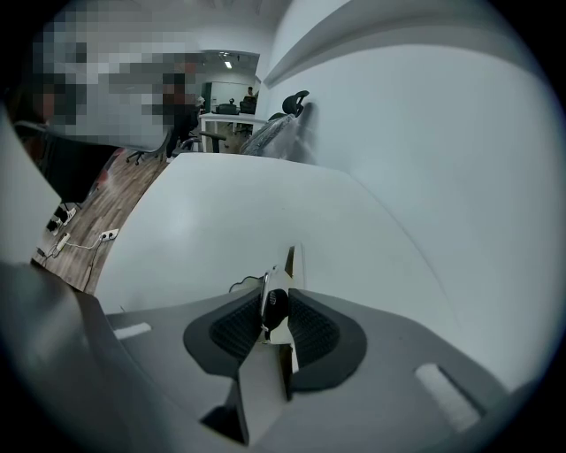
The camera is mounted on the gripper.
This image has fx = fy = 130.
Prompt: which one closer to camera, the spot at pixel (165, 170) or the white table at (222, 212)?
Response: Should be the white table at (222, 212).

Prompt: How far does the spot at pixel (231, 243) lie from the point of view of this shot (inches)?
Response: Around 6.7 inches.

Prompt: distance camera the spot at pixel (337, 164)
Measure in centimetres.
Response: The camera is 57.0 centimetres from the spot at pixel (337, 164).

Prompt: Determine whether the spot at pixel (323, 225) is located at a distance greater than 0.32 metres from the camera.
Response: No.

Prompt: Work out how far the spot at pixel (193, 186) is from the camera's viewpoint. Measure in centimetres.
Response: Looks like 23.4 centimetres.

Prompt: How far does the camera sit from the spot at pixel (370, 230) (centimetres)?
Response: It's about 25.7 centimetres away.

